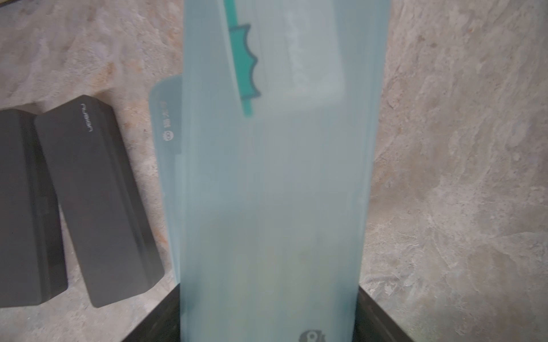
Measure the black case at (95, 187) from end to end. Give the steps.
True size ≈ 19.9 cm
Endpoints: (68, 101), (130, 296)
Size in the image = √((130 − 68)² + (296 − 101)²) = 205 px
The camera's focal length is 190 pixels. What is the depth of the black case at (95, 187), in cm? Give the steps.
Depth = focal length × true size ÷ size in the image = 190 × 19.9 ÷ 205 = 18.4 cm
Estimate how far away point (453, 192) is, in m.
0.189
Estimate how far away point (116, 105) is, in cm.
22.1
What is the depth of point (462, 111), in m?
0.187
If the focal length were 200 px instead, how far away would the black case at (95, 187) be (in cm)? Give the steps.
Depth = focal length × true size ÷ size in the image = 200 × 19.9 ÷ 205 = 19.4 cm
